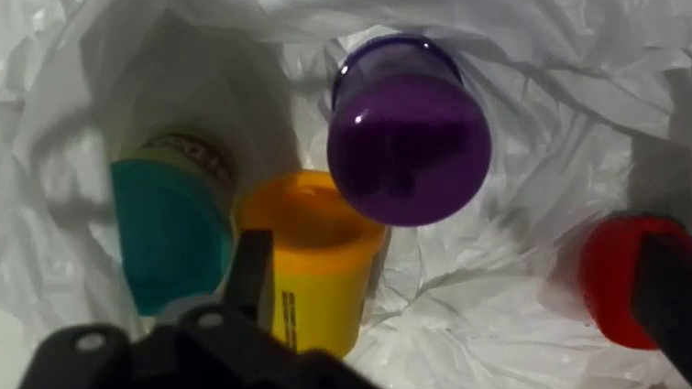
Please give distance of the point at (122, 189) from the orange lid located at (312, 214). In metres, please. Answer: 0.064 m
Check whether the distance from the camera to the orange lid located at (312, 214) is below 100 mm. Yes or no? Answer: no
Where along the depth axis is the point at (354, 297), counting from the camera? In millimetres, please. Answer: 230 mm
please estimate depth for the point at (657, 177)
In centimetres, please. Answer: 24.3 cm
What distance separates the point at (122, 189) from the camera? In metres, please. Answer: 0.190 m
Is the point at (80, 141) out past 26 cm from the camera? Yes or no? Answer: no
